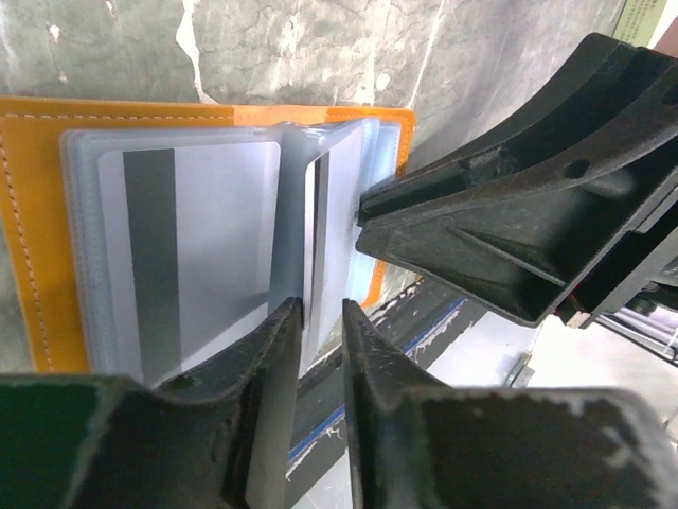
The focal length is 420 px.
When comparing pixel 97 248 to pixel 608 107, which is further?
pixel 608 107

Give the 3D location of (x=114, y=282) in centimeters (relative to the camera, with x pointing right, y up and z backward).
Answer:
(-5.8, -0.7, -10.7)

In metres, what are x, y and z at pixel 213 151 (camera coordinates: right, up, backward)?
(-0.034, 0.029, -0.113)

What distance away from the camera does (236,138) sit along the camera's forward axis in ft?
0.392

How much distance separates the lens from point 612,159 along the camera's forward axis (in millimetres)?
130

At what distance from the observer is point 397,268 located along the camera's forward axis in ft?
0.834

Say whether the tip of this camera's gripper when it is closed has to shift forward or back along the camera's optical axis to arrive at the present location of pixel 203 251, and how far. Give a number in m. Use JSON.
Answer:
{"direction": "back", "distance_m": 0.025}

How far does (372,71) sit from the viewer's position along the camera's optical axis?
0.166 m

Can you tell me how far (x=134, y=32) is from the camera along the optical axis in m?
0.099

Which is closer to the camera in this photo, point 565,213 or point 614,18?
point 565,213

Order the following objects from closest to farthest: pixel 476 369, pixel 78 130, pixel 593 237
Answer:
1. pixel 78 130
2. pixel 593 237
3. pixel 476 369

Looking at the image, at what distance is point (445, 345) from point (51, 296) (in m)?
0.326

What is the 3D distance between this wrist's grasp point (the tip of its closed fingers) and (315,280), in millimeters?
16

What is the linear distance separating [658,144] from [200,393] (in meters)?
0.143

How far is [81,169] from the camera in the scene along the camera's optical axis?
93 mm

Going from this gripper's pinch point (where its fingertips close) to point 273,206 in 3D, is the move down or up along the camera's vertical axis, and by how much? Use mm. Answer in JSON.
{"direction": "up", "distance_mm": 36}

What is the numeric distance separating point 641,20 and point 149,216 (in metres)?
0.462

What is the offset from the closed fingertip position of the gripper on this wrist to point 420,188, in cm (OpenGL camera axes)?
(3.4, 4.8, -2.7)

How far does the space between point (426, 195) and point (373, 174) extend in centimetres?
2.5

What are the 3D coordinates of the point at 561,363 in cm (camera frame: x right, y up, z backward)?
(51.3, -24.2, -94.2)

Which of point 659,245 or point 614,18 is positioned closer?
point 659,245

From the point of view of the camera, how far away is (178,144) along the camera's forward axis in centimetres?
10.6

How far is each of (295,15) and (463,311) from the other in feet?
0.984

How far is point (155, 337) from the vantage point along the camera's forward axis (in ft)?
0.404

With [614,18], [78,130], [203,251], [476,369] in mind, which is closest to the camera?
[78,130]

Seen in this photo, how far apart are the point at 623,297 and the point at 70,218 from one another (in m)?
0.187

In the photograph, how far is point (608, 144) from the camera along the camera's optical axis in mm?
134
